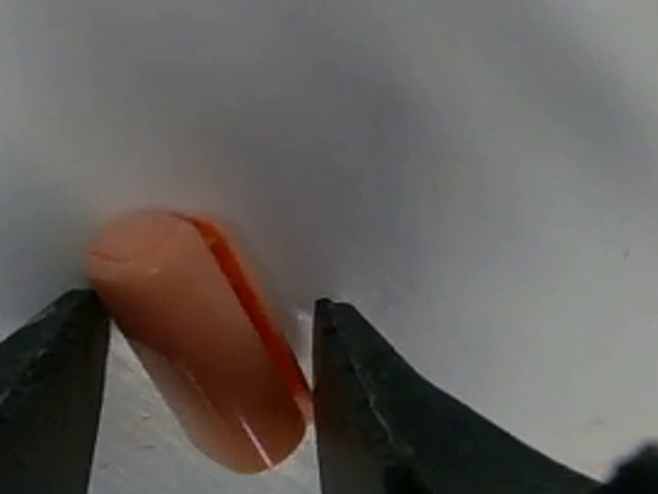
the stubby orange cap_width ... 21 mm
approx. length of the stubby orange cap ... 44 mm
